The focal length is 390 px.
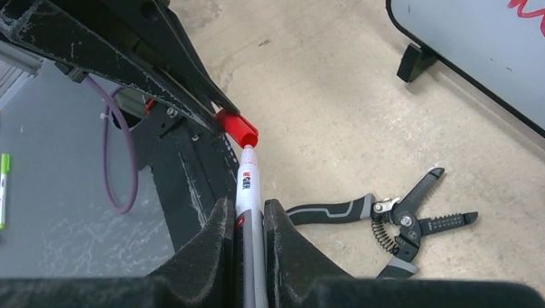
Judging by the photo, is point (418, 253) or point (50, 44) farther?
point (418, 253)

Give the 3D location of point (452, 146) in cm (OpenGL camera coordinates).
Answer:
(14.1, 0.6, -31.5)

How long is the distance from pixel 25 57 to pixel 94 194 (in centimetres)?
36.6

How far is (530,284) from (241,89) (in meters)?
0.320

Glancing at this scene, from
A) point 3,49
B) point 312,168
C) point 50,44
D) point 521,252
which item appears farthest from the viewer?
point 3,49

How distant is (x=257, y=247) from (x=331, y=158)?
261 mm

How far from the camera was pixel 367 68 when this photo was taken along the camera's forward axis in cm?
37.5

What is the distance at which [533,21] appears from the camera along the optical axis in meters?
0.229

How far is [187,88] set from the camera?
0.222m

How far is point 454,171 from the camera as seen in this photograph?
1.016 ft

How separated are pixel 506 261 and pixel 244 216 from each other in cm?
22.8

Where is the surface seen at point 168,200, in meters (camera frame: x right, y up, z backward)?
(-0.121, -0.055, -0.449)

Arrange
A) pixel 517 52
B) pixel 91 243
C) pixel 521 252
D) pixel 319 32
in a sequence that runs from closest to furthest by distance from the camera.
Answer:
pixel 517 52
pixel 521 252
pixel 319 32
pixel 91 243

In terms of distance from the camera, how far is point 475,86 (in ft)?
0.986

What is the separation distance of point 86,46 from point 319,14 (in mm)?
303

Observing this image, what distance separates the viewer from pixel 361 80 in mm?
374

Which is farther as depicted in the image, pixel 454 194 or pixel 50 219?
pixel 50 219

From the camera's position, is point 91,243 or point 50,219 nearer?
point 91,243

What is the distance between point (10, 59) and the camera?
68.9 centimetres

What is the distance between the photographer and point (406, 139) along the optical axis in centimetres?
33.6

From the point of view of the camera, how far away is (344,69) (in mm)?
387

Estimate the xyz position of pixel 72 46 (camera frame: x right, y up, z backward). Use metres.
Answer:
(-0.086, 0.046, -0.165)

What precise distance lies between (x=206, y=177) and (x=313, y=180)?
12.8cm
